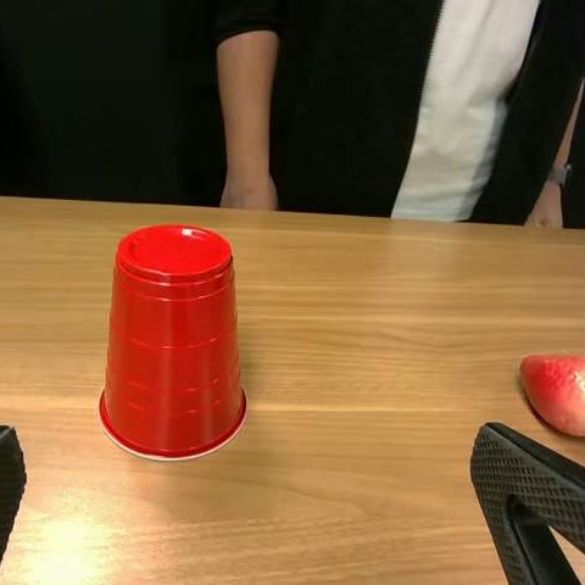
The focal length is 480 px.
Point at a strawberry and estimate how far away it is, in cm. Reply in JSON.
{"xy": [575, 393], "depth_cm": 29.6}
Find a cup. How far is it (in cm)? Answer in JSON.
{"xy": [172, 399], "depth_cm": 26.0}
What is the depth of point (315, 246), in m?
0.54
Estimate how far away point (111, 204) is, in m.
0.59
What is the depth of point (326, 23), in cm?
57.3
